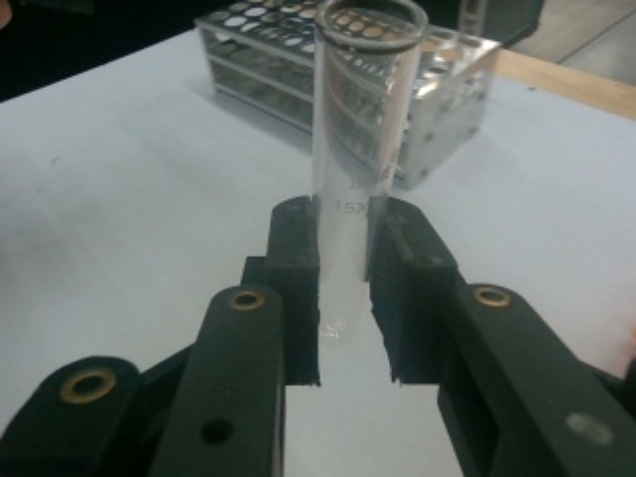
the spot at pixel (26,253) camera depth = 30.1 centimetres
the spot at pixel (515,24) camera depth = 173.1 centimetres
the spot at pixel (265,142) camera depth = 37.4 centimetres
the spot at pixel (213,68) camera depth = 41.7 centimetres
the spot at pixel (629,74) camera depth = 175.4 centimetres
